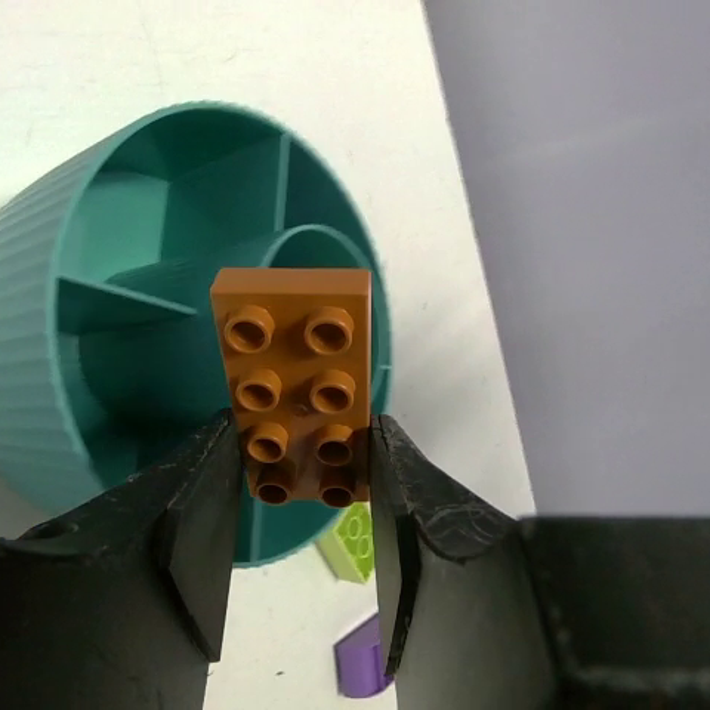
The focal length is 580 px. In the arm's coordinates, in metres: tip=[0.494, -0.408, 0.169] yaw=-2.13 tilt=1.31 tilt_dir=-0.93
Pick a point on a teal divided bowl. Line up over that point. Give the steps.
Teal divided bowl: pixel (83, 351)
Where the gripper would land: (107, 444)
Error right in the image ~ -0.010 m
Error up in the image ~ 0.033 m
Image right, in the arm's axes = (cos(yaw), sin(yaw)) = (cos(-2.13), sin(-2.13)) = (-0.531, -0.848)
Image up, in the arm's axes = (-sin(yaw), cos(yaw)) = (0.848, -0.531)
Move = error right * image right + error up * image up = -0.010 * (-0.531, -0.848) + 0.033 * (0.848, -0.531) = (0.033, -0.009) m
Target = tip + move = (0.494, -0.408) + (0.033, -0.009) = (0.527, -0.417) m
Length of the move = sqrt(0.033**2 + (-0.009)**2) = 0.034 m
Lined up to begin with (within 0.02 m)? 0.034 >= 0.02, so no
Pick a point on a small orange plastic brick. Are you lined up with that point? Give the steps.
Small orange plastic brick: pixel (295, 326)
Where the gripper would land: (107, 444)
Error right in the image ~ -0.030 m (measured in the arm's xy plane; from this camera angle, the point appears right of the landing spot)
Error up in the image ~ 0.016 m
Image right, in the arm's axes = (cos(yaw), sin(yaw)) = (cos(-2.13), sin(-2.13)) = (-0.531, -0.848)
Image up, in the arm's axes = (-sin(yaw), cos(yaw)) = (0.848, -0.531)
Move = error right * image right + error up * image up = -0.030 * (-0.531, -0.848) + 0.016 * (0.848, -0.531) = (0.029, 0.017) m
Target = tip + move = (0.494, -0.408) + (0.029, 0.017) = (0.523, -0.391) m
Length of the move = sqrt(0.029**2 + 0.017**2) = 0.034 m
Lined up (within 0.02 m)? 0.034 >= 0.02, so no
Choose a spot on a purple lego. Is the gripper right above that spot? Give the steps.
Purple lego: pixel (360, 666)
Where the gripper would land: (107, 444)
Error right in the image ~ 0.199 m
Error up in the image ~ -0.118 m
Image right, in the arm's axes = (cos(yaw), sin(yaw)) = (cos(-2.13), sin(-2.13)) = (-0.531, -0.848)
Image up, in the arm's axes = (-sin(yaw), cos(yaw)) = (0.848, -0.531)
Move = error right * image right + error up * image up = 0.199 * (-0.531, -0.848) + (-0.118) * (0.848, -0.531) = (-0.206, -0.106) m
Target = tip + move = (0.494, -0.408) + (-0.206, -0.106) = (0.288, -0.514) m
Length of the move = sqrt((-0.206)**2 + (-0.106)**2) = 0.232 m
Lined up (within 0.02 m)? 0.232 >= 0.02, so no
